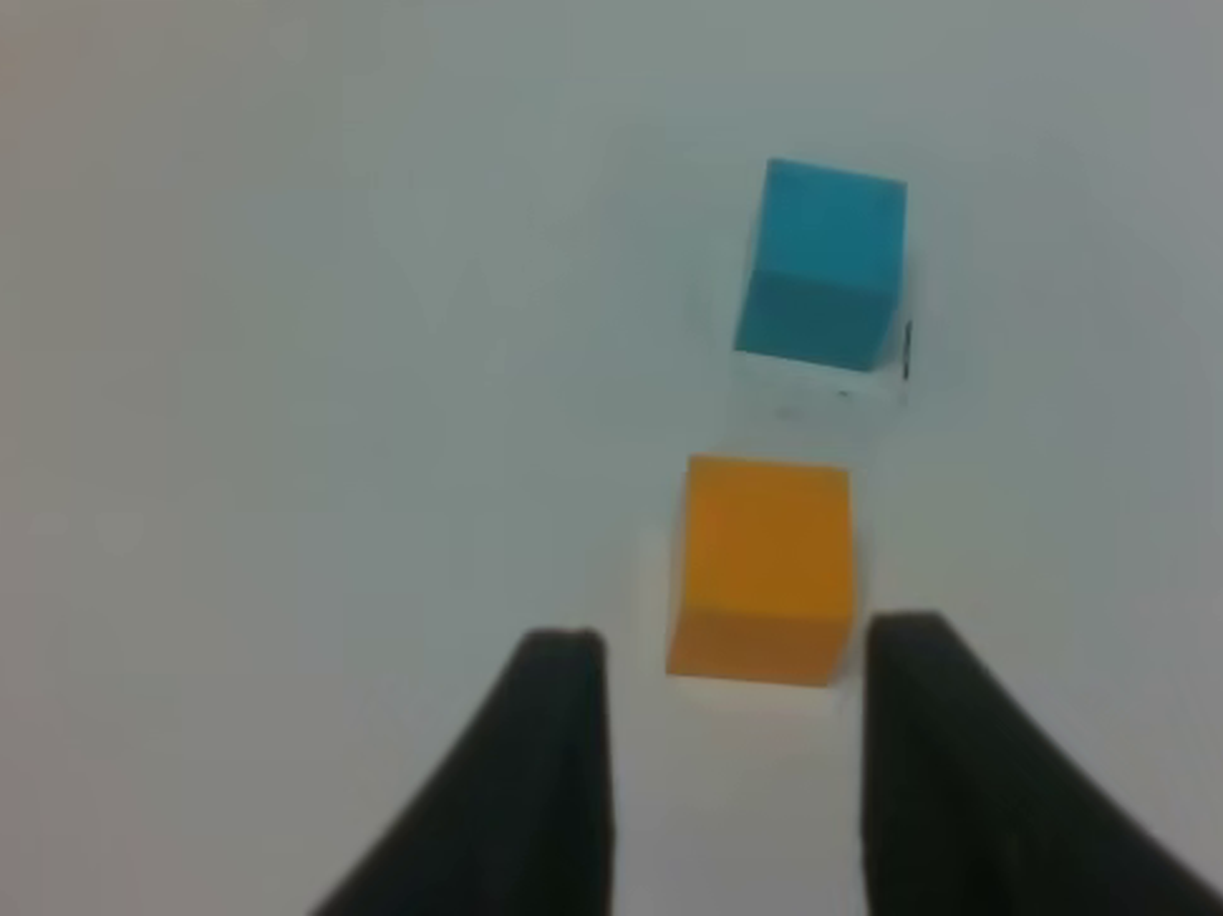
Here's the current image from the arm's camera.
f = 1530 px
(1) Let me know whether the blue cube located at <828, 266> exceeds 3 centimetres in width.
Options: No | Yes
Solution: Yes
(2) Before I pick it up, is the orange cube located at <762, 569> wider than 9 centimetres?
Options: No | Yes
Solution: No
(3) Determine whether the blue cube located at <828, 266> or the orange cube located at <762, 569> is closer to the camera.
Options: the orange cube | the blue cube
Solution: the orange cube
